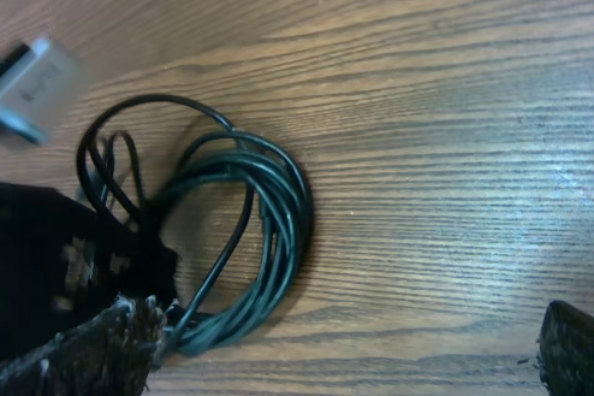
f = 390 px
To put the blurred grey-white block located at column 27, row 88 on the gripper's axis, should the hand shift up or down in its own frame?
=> up
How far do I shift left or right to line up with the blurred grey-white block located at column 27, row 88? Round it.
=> 13 cm left
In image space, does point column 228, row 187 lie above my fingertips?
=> yes
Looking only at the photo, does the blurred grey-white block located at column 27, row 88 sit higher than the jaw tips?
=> yes
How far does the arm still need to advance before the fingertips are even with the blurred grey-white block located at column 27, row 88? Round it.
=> 8 cm
